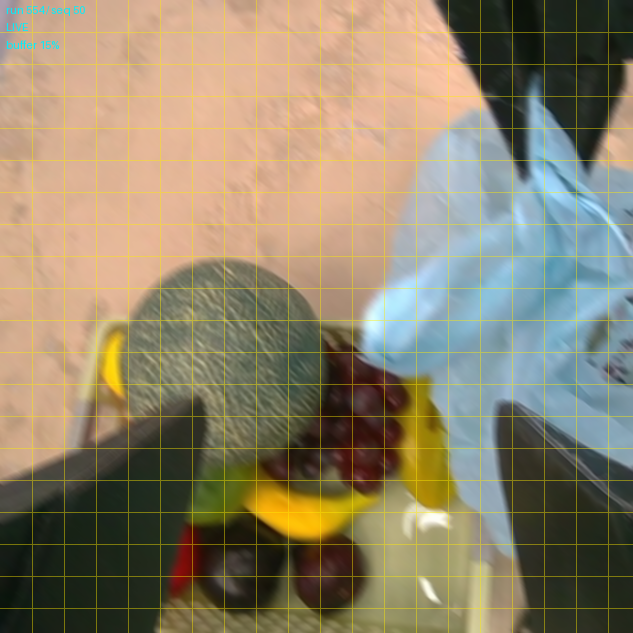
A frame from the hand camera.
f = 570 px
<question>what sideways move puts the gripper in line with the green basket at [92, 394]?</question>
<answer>7.8 inches to the left, roughly.</answer>
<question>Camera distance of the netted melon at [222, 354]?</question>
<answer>Depth: 11.1 inches.</answer>
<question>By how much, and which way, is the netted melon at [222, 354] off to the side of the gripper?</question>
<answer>That's 2.7 inches to the left.</answer>
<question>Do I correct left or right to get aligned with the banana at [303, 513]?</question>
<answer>Left, that's it.</answer>
